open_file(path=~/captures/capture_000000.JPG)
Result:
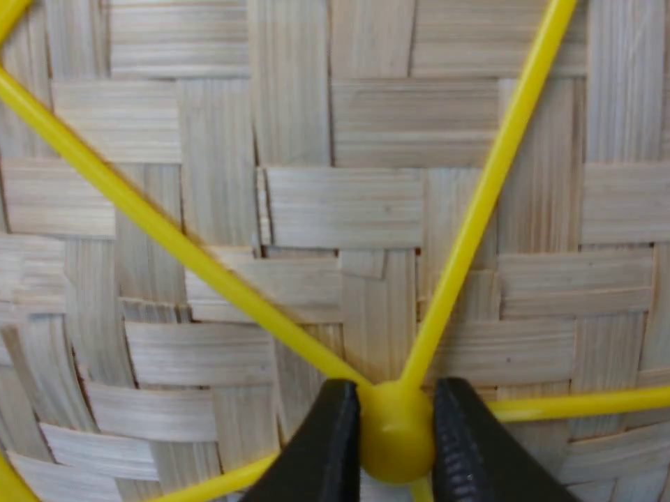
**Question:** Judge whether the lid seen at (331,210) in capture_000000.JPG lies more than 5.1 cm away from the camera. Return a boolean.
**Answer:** True

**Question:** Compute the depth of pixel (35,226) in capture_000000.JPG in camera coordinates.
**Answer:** ~12.3 cm.

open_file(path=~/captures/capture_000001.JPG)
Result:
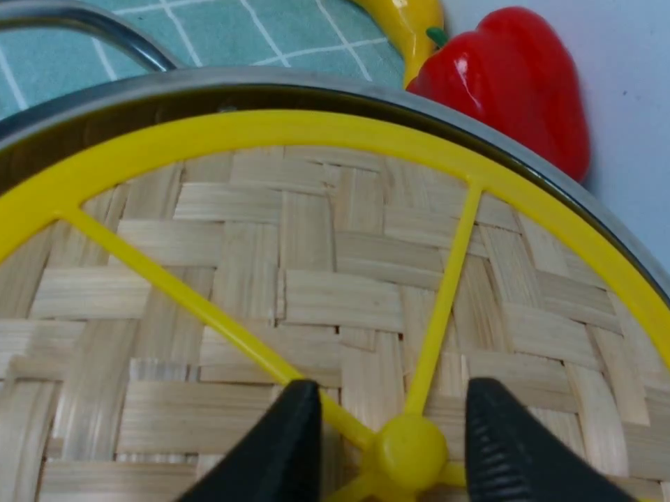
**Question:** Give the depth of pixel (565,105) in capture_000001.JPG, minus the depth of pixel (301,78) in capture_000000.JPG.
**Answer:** 20.9 cm.

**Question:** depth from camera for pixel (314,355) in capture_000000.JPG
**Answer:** ~12.0 cm.

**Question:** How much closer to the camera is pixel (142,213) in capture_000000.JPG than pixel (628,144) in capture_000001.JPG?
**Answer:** 18.8 cm.

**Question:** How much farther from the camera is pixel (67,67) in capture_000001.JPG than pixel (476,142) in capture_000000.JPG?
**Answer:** 21.9 cm.

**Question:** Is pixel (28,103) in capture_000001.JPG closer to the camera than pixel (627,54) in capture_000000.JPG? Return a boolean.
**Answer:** False

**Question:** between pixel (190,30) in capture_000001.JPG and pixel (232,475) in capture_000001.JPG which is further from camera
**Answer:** Pixel (190,30) in capture_000001.JPG.

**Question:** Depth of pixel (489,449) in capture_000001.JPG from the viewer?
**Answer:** ~9.7 cm.

